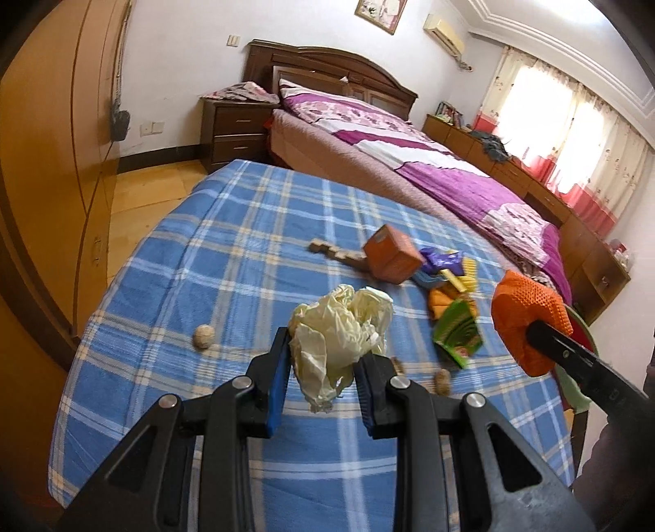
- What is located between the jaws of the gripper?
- A crumpled, pale yellow sheet-like item is between the jaws.
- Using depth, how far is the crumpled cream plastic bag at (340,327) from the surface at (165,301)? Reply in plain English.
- ~17.0 centimeters
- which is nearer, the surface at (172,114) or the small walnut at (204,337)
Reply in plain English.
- It looks like the small walnut at (204,337) is nearer.
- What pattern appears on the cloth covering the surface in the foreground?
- The cloth has a plaid pattern of crossing blue and pale stripes.
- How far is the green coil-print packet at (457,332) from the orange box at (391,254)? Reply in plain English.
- 11.1 centimeters
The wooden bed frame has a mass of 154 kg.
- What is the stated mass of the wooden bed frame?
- 154 kg
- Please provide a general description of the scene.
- The photo shows a bedroom with a wooden bed, wooden cabinets and a bright curtained window in the background. In the foreground, a cloth-covered surface holds an assortment of small items, including wrappers and a small box. Black gripper jaws extend into view from the bottom edge.
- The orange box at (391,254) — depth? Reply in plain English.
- 25.4 centimeters from the camera.
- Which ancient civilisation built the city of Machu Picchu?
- The Inca civilisation
